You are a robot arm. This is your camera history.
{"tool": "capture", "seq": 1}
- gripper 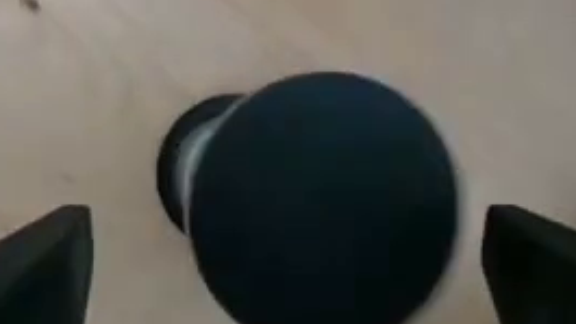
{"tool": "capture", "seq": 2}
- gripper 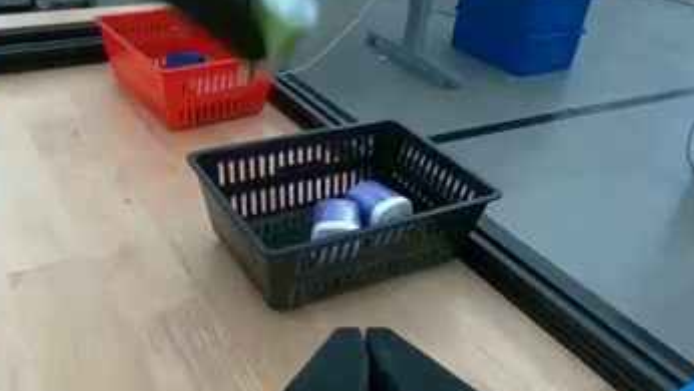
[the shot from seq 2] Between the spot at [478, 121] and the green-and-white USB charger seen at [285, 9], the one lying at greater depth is the spot at [478, 121].
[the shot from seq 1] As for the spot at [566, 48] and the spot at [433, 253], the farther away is the spot at [566, 48].
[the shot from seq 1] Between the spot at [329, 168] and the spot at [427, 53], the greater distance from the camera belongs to the spot at [427, 53].
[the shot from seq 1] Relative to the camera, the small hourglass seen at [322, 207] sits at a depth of 100 millimeters.
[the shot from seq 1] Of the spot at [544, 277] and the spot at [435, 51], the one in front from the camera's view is the spot at [544, 277].
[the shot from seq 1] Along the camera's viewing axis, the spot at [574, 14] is 245 millimeters out.
